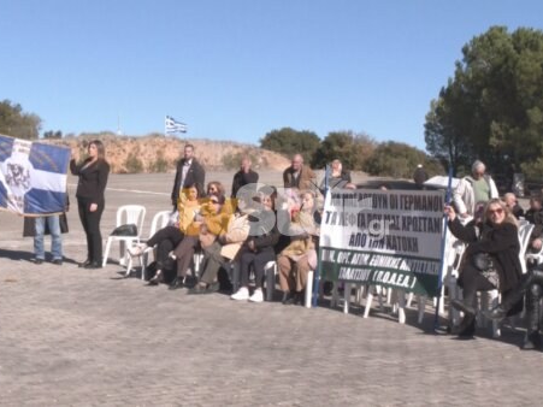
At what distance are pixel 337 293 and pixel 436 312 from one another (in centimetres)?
211

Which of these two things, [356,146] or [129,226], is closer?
[129,226]

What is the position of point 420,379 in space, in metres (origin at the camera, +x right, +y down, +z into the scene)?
(1.20, 1.42, 7.57)

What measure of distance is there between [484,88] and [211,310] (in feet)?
128

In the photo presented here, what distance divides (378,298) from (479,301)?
188cm

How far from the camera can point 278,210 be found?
477 inches

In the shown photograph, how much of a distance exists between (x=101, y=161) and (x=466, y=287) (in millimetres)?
6998

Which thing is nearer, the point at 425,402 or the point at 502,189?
the point at 425,402

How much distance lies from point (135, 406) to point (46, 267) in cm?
861

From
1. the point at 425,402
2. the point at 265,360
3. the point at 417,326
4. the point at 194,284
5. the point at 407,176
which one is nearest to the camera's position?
the point at 425,402

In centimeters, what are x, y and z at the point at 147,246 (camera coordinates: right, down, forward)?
(-173, 60, 1323)

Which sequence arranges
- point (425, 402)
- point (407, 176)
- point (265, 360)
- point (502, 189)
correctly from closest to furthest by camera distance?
point (425, 402)
point (265, 360)
point (502, 189)
point (407, 176)

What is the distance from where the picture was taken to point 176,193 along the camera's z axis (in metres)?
15.0

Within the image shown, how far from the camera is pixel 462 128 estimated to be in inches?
1979

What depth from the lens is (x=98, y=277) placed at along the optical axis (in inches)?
546

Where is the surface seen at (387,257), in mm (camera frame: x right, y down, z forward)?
(1336, 619, 10903)

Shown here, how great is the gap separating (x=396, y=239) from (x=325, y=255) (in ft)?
3.72

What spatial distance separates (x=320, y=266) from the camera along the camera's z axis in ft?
38.1

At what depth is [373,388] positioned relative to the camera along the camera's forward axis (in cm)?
727

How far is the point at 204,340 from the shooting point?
9222 mm

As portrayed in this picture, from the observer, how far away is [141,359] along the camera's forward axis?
8307mm

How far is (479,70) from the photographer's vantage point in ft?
161

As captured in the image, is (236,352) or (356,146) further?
(356,146)
